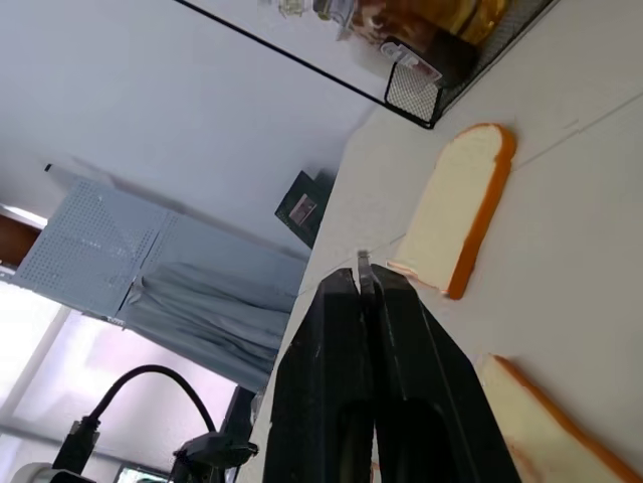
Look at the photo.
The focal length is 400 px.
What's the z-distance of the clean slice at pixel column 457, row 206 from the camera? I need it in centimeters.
~29.8 cm
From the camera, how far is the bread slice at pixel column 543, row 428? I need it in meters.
~0.163 m
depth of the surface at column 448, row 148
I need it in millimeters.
~352 mm
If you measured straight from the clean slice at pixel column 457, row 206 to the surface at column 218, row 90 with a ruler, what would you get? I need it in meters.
~0.747 m
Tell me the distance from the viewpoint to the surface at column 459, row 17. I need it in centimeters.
~38.3 cm
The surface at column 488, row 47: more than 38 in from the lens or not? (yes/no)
No
